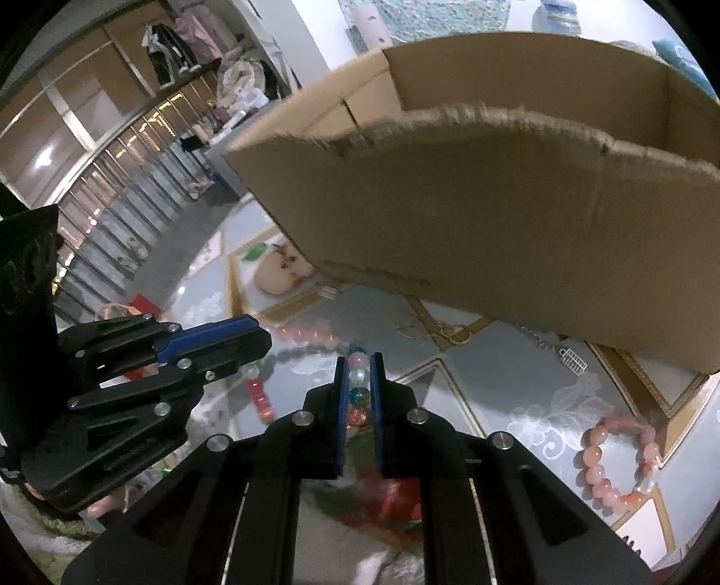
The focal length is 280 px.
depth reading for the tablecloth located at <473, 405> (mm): 118
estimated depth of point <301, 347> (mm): 177
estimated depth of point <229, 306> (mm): 230
